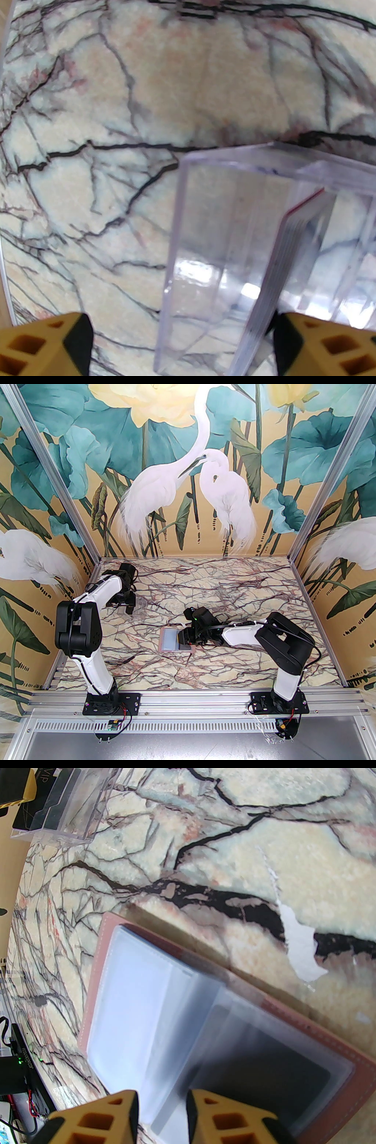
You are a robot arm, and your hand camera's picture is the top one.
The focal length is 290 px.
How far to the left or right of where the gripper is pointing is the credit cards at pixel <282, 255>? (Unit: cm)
For the credit cards at pixel <282, 255>: 3.3 cm to the right.
